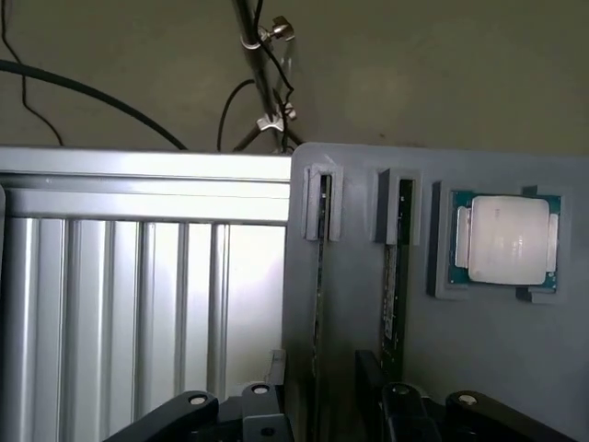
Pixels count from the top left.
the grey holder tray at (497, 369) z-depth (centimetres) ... 18.5
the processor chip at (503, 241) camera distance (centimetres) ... 17.2
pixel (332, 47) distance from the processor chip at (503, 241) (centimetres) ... 101.1
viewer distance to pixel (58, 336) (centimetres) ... 19.2
